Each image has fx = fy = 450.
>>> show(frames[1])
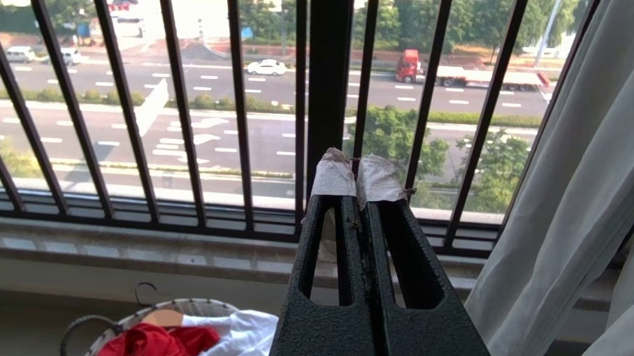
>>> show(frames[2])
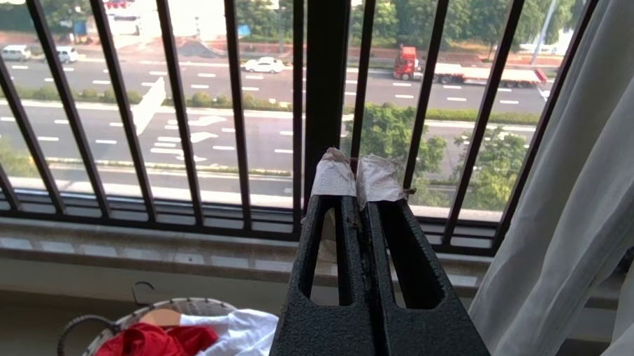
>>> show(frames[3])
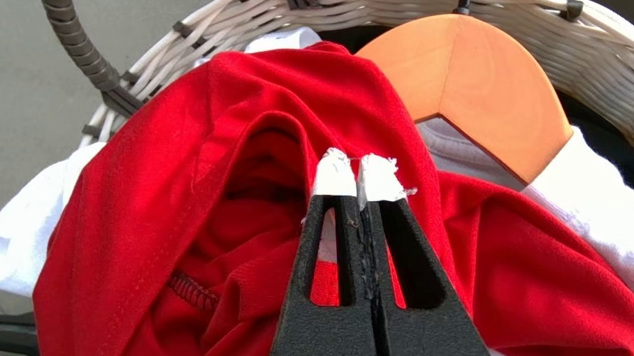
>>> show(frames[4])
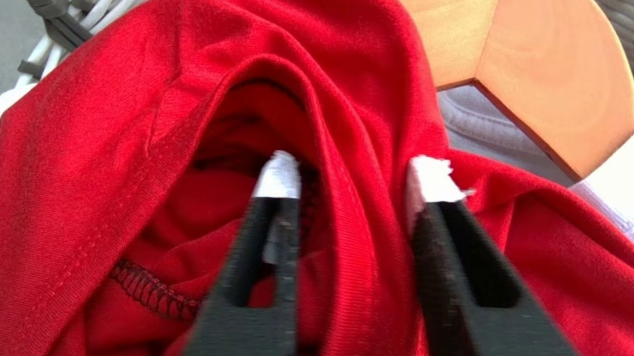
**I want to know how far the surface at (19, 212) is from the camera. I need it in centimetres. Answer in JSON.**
{"estimate_cm": 12.1}

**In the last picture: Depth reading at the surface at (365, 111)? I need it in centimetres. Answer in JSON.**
{"estimate_cm": 12.5}

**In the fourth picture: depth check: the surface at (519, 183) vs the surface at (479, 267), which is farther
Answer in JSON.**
{"estimate": "surface at (519, 183)"}

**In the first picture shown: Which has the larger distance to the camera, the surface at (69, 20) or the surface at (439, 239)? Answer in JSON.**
{"estimate": "surface at (439, 239)"}

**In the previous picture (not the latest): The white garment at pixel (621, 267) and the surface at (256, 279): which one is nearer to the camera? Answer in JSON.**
{"estimate": "surface at (256, 279)"}

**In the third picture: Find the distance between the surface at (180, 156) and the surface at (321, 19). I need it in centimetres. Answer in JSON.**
{"estimate_cm": 12.0}

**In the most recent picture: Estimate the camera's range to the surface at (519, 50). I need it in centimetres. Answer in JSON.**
{"estimate_cm": 14.8}

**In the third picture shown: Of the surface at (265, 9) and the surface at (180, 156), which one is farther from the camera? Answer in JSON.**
{"estimate": "surface at (265, 9)"}

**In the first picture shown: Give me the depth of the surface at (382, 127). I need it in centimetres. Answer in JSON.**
{"estimate_cm": 103.3}

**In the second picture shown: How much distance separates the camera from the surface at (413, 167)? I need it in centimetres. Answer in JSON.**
{"estimate_cm": 106.1}

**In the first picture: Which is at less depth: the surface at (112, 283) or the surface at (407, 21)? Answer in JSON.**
{"estimate": "surface at (407, 21)"}

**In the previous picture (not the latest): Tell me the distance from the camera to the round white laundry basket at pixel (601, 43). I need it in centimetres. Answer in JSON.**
{"estimate_cm": 19.8}

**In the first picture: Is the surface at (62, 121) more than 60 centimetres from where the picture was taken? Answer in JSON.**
{"estimate": true}

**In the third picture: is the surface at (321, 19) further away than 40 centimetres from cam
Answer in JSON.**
{"estimate": false}

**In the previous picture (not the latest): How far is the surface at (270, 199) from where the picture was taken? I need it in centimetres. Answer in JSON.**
{"estimate_cm": 17.6}

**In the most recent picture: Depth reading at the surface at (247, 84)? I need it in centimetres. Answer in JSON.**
{"estimate_cm": 11.7}

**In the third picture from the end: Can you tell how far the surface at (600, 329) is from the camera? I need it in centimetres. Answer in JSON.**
{"estimate_cm": 123.8}

